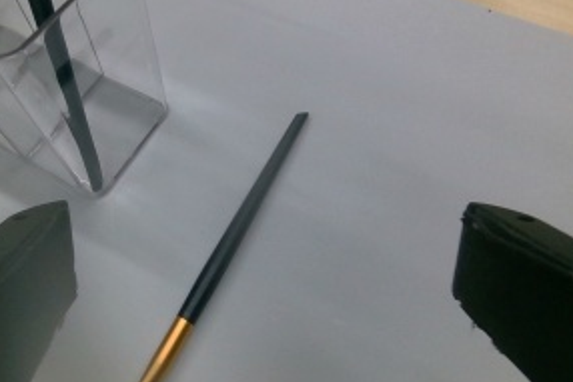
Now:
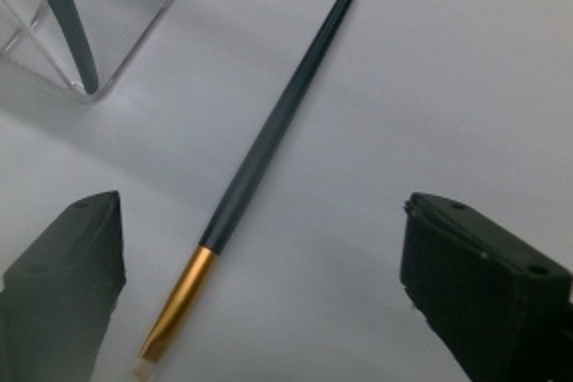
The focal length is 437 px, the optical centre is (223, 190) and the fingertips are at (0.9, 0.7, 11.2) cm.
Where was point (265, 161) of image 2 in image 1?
[235, 244]
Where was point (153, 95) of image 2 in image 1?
[146, 193]
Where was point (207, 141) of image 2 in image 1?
[188, 230]
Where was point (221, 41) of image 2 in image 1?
[202, 150]
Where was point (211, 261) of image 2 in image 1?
[187, 329]
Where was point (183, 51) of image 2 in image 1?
[172, 159]
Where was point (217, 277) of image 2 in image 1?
[193, 343]
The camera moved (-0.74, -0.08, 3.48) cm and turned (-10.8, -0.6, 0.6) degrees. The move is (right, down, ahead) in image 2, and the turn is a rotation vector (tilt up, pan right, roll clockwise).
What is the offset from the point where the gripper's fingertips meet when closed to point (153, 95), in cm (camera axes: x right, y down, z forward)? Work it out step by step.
Match in image 1: (146, 193)
Lens distortion: small
Without the rotation = (146, 193) rotated by (10.8, 0.6, -0.6) degrees = (149, 111)
Disparity in y = 111 - 95 = 16 px
Pixels from centre = 111 - 190 = -79 px
Depth = (focal length * move down - pixels from centre * move ahead) / disparity = (437 * (-0.08) - (-79) * 3.48) / 16 = (-34.96 - (-274.92)) / 16 = 239.96 / 16 = 15.0 cm
Right of the camera = (x - centre x) * depth / focal length = (153 - 223) * 15.0 / 437 = -2.4 cm
Down from the camera = (y - centre y) * depth / focal length = (95 - 190) * 15.0 / 437 = -3.3 cm
From the fingertips = (right, down, depth) - fingertips = (-2.4, -3.3, 15.0) - (0.9, 0.7, 11.2) = (-3.3, -4.0, 3.8) cm
Would closing now pinch that exact spot? no
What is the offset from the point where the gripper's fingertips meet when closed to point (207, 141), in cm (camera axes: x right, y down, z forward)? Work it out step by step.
Match in image 1: (188, 230)
Lens distortion: small
Without the rotation = (188, 230) rotated by (10.8, 0.6, -0.6) degrees = (193, 148)
Disparity in x = 193 - 207 = -14 px
Pixels from centre = 193 - 223 = -30 px
Depth = (focal length * move right - pixels from centre * move ahead) / disparity = (437 * (-0.74) - (-30) * 3.48) / (-14) = (-323.38 - (-104.4)) / (-14) = -218.98 / (-14) = 15.6 cm
Right of the camera = (x - centre x) * depth / focal length = (207 - 223) * 15.6 / 437 = -0.6 cm
Down from the camera = (y - centre y) * depth / focal length = (141 - 190) * 15.6 / 437 = -1.7 cm
From the fingertips = (right, down, depth) - fingertips = (-0.6, -1.7, 15.6) - (0.9, 0.7, 11.2) = (-1.5, -2.4, 4.4) cm
Would closing now pinch that exact spot? no
